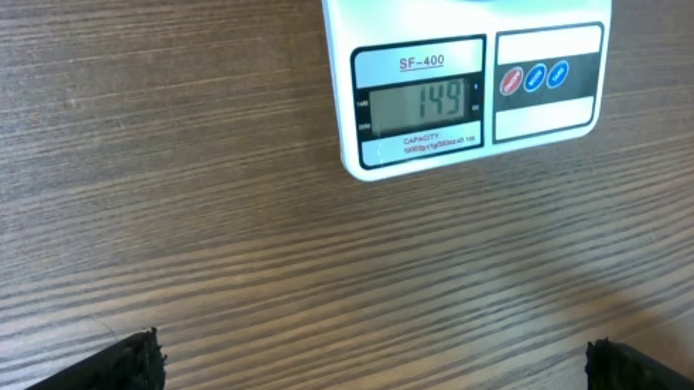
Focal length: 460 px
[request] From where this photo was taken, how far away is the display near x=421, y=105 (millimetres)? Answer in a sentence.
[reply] From the lens, the display near x=421, y=105 is about 214 mm away.
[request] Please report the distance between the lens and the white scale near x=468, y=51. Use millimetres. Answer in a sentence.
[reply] Relative to the camera, the white scale near x=468, y=51 sits at a depth of 213 mm.
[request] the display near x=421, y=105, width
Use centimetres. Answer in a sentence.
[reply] The display near x=421, y=105 has a width of 2.0 cm.
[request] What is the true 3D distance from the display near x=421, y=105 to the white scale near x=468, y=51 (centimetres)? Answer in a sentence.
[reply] A string stretched from the display near x=421, y=105 to the white scale near x=468, y=51 would measure 3.3 cm.
